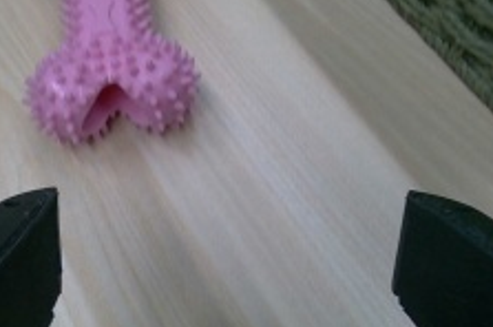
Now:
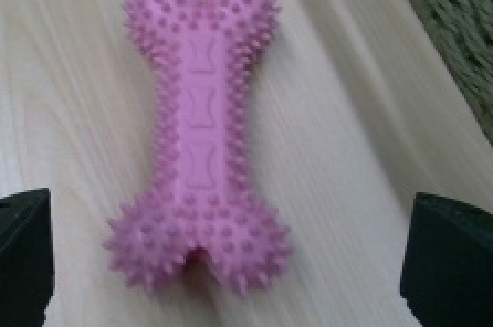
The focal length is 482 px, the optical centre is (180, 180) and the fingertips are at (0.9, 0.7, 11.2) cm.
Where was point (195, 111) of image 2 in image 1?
out of view
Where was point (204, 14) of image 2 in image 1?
out of view
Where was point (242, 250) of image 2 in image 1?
[146, 71]
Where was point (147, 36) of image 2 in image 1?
out of view
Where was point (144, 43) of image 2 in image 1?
out of view
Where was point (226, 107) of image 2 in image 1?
out of view
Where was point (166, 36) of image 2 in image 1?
out of view
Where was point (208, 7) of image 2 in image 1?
out of view
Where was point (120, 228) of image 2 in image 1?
[35, 79]
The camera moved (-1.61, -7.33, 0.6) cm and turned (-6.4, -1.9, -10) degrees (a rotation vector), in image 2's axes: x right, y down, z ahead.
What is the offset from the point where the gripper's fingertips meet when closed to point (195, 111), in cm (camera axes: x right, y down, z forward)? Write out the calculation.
Match in image 1: out of view, so can't triangulate
Estimated depth ~ 15.9 cm
Right of the camera = (x - centre x) * depth / focal length = (195 - 180) * 15.9 / 482 = 0.5 cm
Down from the camera = (y - centre y) * depth / focal length = (111 - 180) * 15.9 / 482 = -2.3 cm
Offset = (right, down, depth) - fingertips = (0.5, -2.3, 15.9) - (0.9, 0.7, 11.2) = (-0.4, -3.0, 4.7) cm
Between the fingers? no
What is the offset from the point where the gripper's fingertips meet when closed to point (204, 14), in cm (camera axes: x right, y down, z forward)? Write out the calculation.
Match in image 1: out of view, so can't triangulate
Estimated depth ~ 17.2 cm
Right of the camera = (x - centre x) * depth / focal length = (204 - 180) * 17.2 / 482 = 0.9 cm
Down from the camera = (y - centre y) * depth / focal length = (14 - 180) * 17.2 / 482 = -5.9 cm
Offset = (right, down, depth) - fingertips = (0.9, -5.9, 17.2) - (0.9, 0.7, 11.2) = (0.0, -6.6, 6.0) cm
Between the fingers? no
